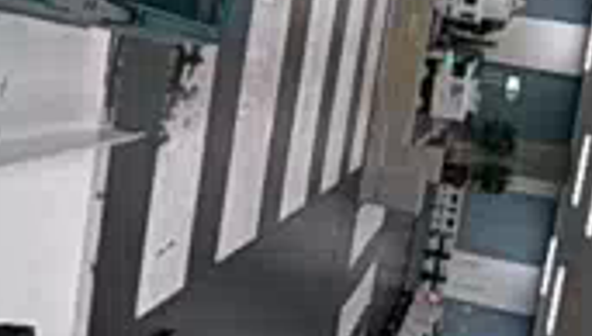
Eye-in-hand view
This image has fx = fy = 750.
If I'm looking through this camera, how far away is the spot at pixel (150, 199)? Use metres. 2.62m.
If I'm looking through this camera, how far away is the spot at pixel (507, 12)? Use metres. 9.58m.
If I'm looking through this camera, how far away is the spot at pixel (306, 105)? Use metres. 4.38m.
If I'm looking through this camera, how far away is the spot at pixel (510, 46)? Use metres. 14.92m.
